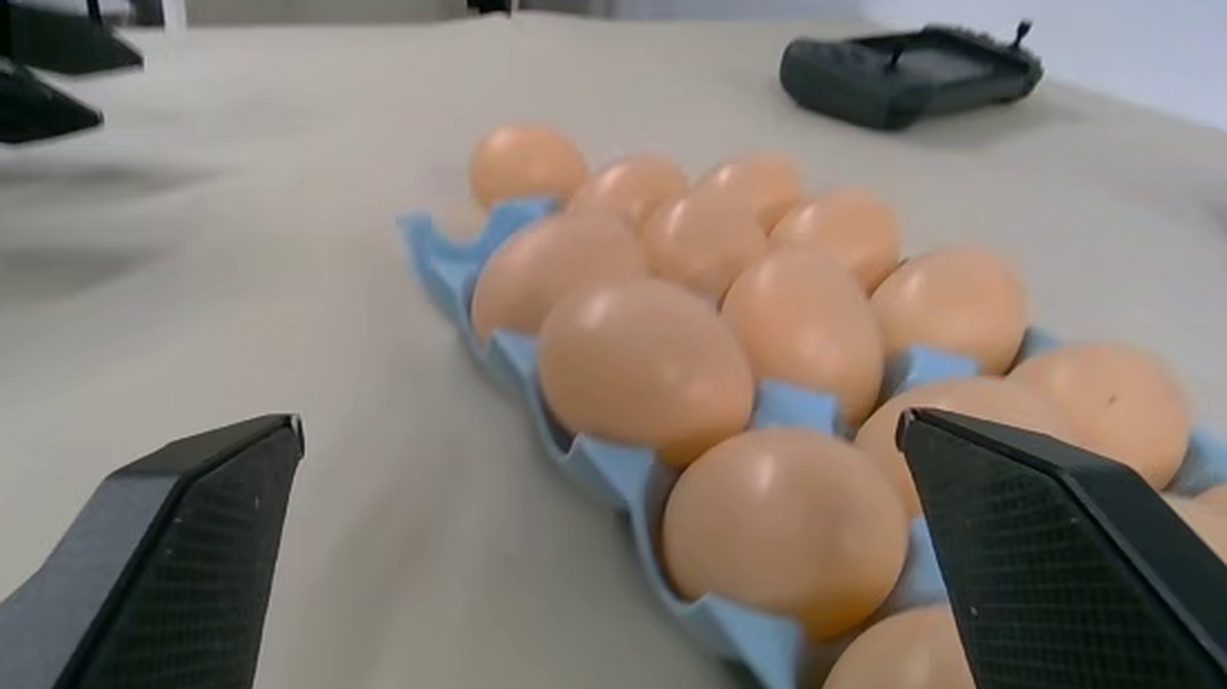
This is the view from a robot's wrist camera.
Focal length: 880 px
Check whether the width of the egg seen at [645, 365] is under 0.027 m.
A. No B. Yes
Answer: A. No
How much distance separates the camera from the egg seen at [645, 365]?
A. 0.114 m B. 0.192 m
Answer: B. 0.192 m
